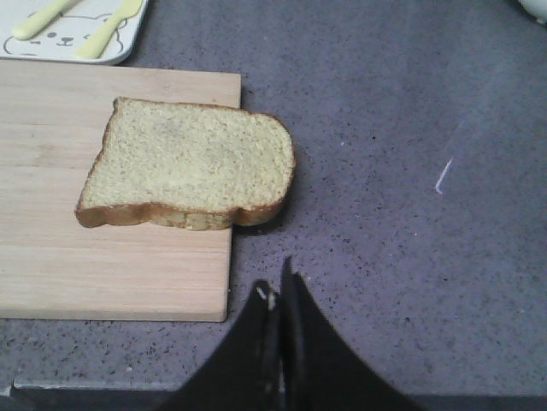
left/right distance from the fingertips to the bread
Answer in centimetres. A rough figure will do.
7cm left.

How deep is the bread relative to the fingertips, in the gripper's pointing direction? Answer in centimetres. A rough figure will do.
19cm.

